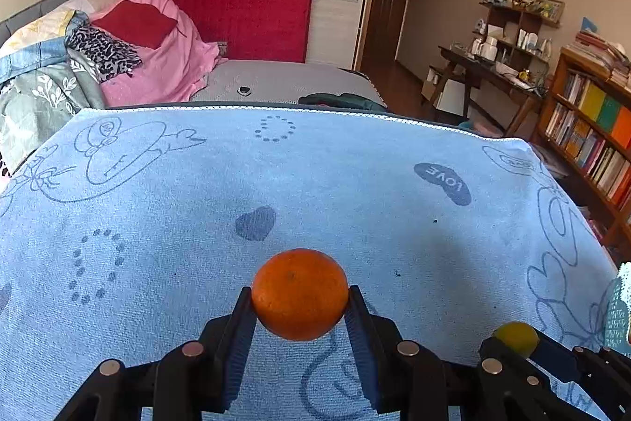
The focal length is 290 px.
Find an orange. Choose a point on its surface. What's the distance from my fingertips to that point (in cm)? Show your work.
Where the fingertips would meet: at (299, 296), depth ≈ 13.1 cm
Orange: at (299, 291), depth ≈ 10.3 cm
Ahead = object depth - fingertip depth = 10.3 - 13.1 = -2.8 cm
Right of the fingertips ≈ 0.0 cm
Down from the fingertips ≈ -0.9 cm
Straight-line distance = √(ahead² + right² + down²) = √((-2.8)² + 0.0² + (-0.9)²) = 2.9 cm
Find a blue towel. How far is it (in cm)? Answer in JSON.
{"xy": [133, 229], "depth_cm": 19.6}
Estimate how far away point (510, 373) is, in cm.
5.6
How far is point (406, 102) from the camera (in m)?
2.730
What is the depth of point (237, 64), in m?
1.770
